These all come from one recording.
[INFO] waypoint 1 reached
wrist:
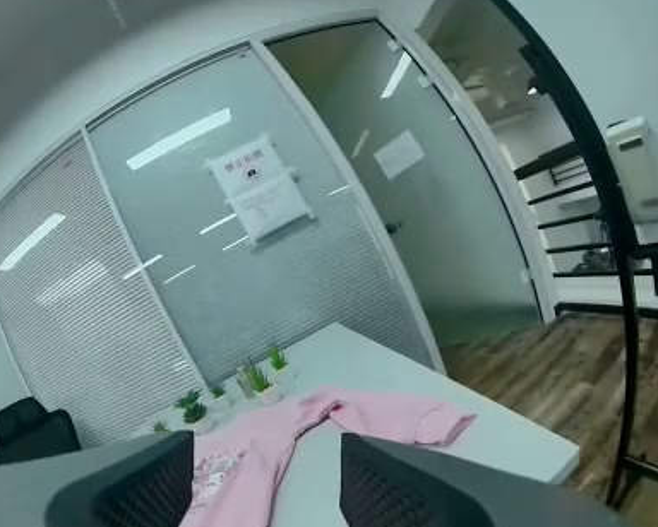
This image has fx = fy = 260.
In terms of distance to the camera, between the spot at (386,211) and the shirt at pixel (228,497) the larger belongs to the spot at (386,211).
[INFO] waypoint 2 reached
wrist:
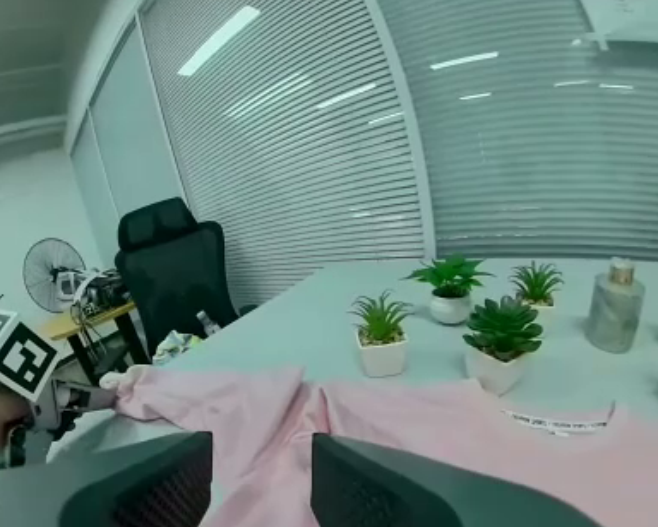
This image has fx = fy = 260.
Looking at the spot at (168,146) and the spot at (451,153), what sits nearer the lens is the spot at (451,153).
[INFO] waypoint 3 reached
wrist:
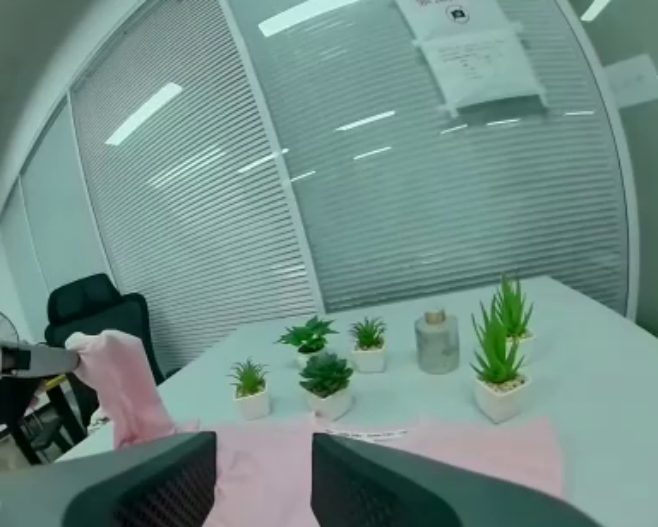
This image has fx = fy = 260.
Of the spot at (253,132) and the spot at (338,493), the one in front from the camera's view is the spot at (338,493).
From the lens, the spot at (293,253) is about 89 centimetres away.
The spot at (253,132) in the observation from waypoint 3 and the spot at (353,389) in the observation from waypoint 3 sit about 86 centimetres from each other.
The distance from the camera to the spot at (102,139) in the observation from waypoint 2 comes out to 155 centimetres.
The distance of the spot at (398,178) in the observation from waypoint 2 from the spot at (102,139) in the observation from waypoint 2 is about 228 centimetres.
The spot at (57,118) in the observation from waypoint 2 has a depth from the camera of 174 centimetres.
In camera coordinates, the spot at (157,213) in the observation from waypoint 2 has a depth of 96 centimetres.
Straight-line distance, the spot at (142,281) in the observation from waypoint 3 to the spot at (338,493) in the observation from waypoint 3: 136 centimetres.
